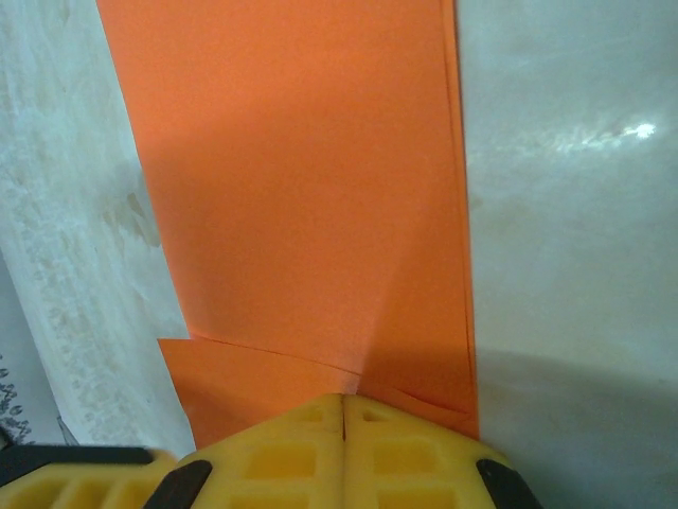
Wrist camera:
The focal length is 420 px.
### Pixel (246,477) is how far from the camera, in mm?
Maybe 61 mm.

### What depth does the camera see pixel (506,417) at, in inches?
It's about 2.6 in away.

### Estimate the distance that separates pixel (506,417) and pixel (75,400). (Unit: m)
Best guess: 0.475 m.

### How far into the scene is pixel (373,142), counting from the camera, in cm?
Its depth is about 6.7 cm.

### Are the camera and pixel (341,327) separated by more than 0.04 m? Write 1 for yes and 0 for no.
1

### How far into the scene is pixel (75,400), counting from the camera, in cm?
About 41.9 cm.

